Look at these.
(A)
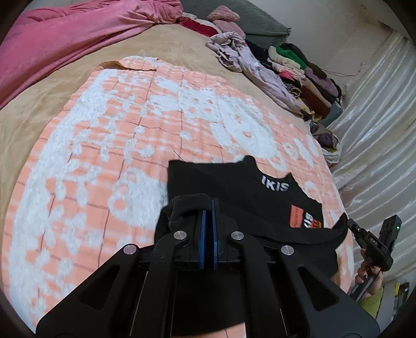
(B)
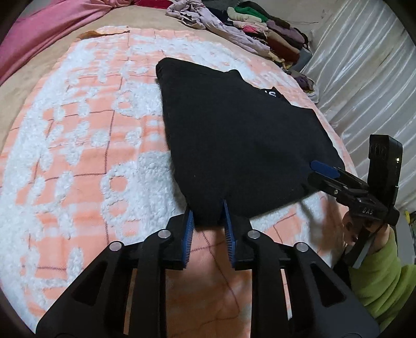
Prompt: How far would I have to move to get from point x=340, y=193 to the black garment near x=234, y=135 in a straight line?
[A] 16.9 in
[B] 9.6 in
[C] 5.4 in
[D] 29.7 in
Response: [C] 5.4 in

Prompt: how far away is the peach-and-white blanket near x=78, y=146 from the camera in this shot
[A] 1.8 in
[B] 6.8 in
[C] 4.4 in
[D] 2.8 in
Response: [C] 4.4 in

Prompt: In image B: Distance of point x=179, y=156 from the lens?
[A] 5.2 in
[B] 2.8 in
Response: [A] 5.2 in

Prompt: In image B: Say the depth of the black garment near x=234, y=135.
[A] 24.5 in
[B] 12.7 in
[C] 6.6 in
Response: [C] 6.6 in

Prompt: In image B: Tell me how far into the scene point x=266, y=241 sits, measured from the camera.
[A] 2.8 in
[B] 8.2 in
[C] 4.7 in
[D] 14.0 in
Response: [A] 2.8 in

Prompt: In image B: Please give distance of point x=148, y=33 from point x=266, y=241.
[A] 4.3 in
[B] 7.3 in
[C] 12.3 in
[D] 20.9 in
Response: [D] 20.9 in

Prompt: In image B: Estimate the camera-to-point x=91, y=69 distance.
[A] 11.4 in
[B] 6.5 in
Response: [B] 6.5 in

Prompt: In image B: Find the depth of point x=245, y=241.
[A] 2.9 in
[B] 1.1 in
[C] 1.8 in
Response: [A] 2.9 in

